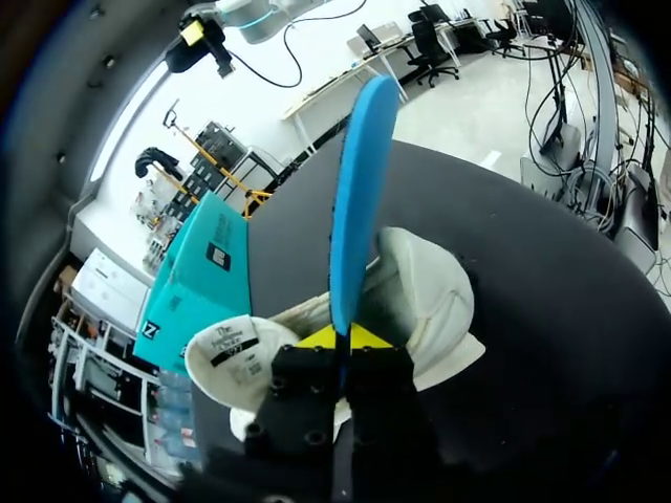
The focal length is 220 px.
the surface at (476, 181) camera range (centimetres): 22.7
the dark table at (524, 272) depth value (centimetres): 14.3
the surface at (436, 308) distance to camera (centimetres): 10.1
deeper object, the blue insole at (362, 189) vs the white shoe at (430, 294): white shoe
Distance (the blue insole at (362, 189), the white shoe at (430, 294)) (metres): 0.063
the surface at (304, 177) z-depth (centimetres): 55.7
